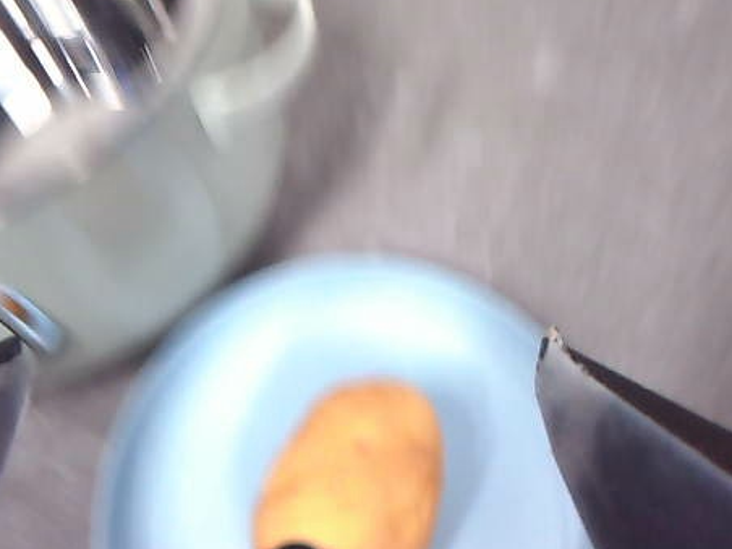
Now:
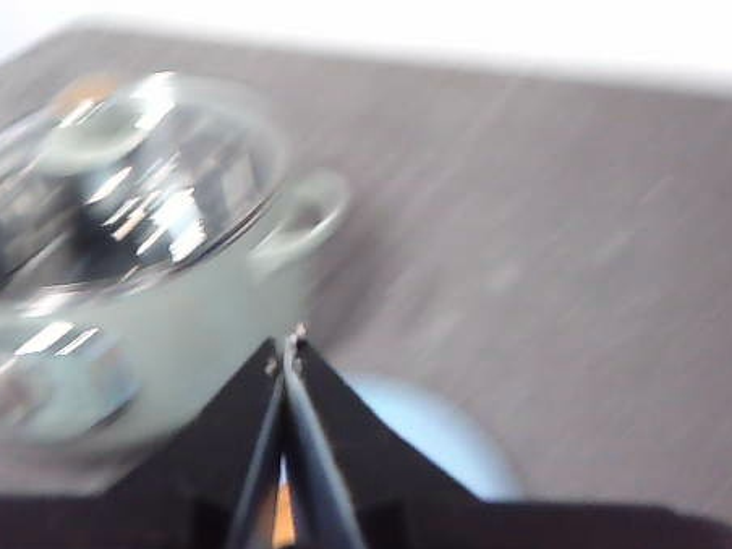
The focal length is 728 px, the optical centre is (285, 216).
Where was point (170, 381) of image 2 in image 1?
[105, 311]
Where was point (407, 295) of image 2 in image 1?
[413, 111]
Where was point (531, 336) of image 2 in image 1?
[588, 154]
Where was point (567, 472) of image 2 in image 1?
[654, 351]
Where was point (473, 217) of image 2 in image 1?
out of view
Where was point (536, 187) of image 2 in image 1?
out of view
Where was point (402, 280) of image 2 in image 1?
[404, 90]
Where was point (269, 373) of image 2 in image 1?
on the gripper
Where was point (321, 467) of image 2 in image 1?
on the gripper
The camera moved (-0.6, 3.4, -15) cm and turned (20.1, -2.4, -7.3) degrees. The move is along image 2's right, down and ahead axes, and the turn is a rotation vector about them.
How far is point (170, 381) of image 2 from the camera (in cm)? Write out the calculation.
Match in image 1: (105, 311)
Lens distortion: small
Without the rotation = (105, 311) rotated by (-20.1, 2.4, 7.3) degrees = (90, 566)
Disparity in y = 566 - 381 = 185 px
Pixels from centre = 566 - 216 = 350 px
Depth = (focal length × move down - pixels from centre × move ahead) / disparity = (728 × 3.4 - 350 × (-15)) / 185 = (2475.2 - (-5250)) / 185 = 7725.2 / 185 = 41.8 cm
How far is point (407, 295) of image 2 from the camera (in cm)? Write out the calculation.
Match in image 1: (413, 111)
Lens distortion: small
Without the rotation = (413, 111) rotated by (-20.1, 2.4, 7.3) degrees = (443, 389)
Disparity in y = 389 - 295 = 94 px
Pixels from centre = 389 - 216 = 173 px
Depth = (focal length × move down - pixels from centre × move ahead) / disparity = (728 × 3.4 - 173 × (-15)) / 94 = (2475.2 - (-2595)) / 94 = 5070.2 / 94 = 53.9 cm
